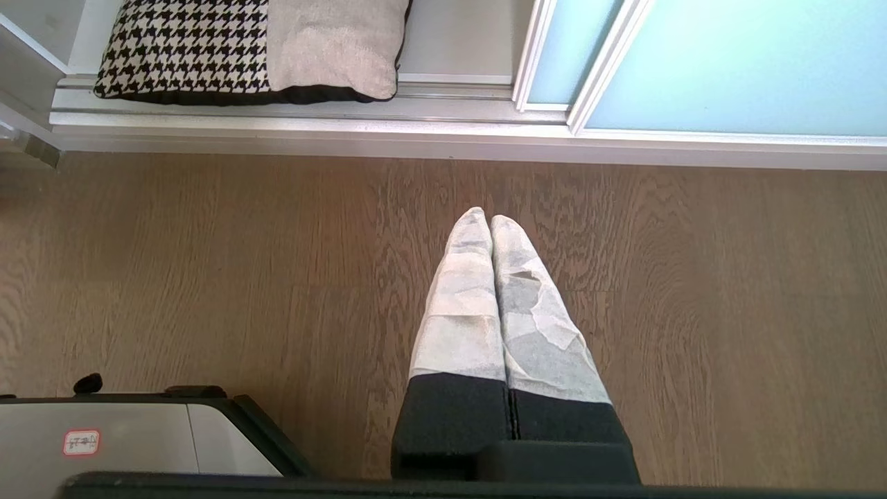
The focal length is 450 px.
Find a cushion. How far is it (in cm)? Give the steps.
Position in the image: (249, 48)
Opposite edges: (102, 53), (400, 53)
Apparent size = 400 - 102 = 298 px
Real size ≈ 42.7 cm
Depth = focal length × real size / apparent size = 450 × 42.7 / 298 = 64.5 cm
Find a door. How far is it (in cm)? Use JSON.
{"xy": [735, 62], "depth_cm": 55.6}
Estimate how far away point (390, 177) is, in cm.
78.9
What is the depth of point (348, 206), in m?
0.774
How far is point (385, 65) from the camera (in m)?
0.600
